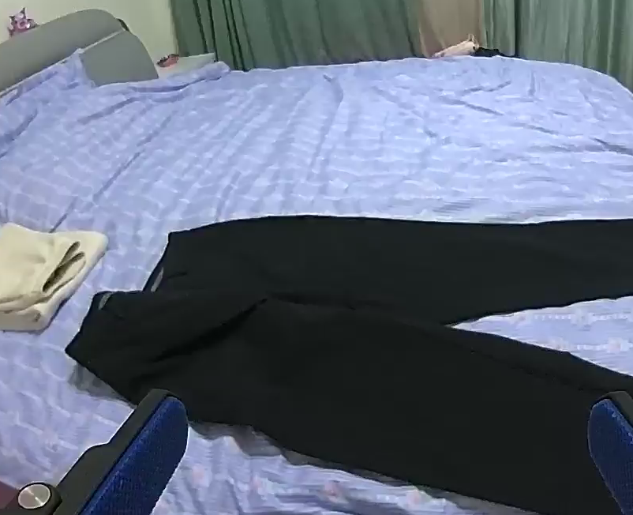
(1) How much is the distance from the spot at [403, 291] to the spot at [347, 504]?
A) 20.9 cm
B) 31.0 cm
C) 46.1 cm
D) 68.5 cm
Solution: B
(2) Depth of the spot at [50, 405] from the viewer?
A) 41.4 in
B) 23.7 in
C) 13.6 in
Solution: B
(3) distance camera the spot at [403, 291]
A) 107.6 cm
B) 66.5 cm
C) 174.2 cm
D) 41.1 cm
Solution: B
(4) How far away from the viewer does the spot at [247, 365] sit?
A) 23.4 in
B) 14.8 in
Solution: A
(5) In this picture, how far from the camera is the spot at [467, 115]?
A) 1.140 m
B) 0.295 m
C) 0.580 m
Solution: A
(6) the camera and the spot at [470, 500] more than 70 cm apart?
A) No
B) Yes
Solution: A
